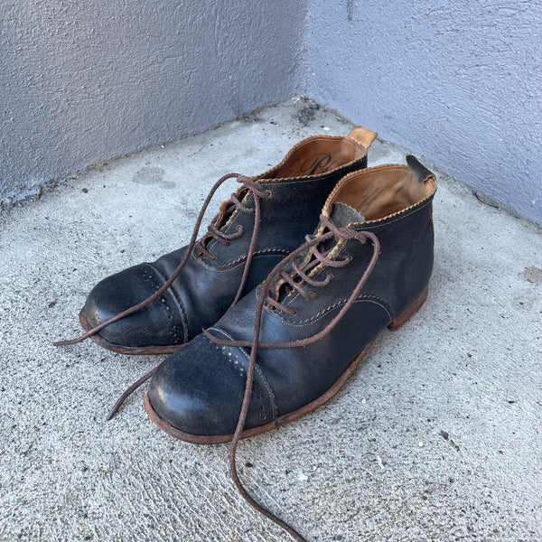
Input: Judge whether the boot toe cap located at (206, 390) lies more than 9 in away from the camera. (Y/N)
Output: Y
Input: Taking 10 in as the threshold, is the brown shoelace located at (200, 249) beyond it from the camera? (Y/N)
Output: Y
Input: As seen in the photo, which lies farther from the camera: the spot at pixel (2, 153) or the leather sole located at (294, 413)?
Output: The spot at pixel (2, 153)
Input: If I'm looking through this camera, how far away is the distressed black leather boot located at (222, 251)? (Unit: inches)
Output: 24.1 in
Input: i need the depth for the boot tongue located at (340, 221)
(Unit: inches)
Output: 23.0 in
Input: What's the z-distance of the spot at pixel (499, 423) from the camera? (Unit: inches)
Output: 22.8 in
